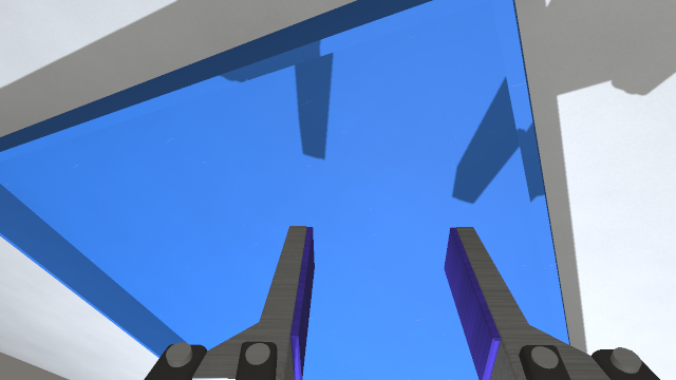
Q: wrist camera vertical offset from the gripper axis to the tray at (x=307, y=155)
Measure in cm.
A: A correction of 1.9 cm up.
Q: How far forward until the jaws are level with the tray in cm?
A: Around 2.4 cm forward.
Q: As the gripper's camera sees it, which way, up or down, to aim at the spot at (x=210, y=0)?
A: Up, toward the spot at (x=210, y=0).
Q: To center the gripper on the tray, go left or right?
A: Left!
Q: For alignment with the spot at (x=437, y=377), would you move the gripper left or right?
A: Pretty sure it's right.
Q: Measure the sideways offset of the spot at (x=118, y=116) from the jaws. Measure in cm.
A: Approximately 7.8 cm left.
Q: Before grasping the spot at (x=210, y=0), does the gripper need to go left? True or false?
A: true
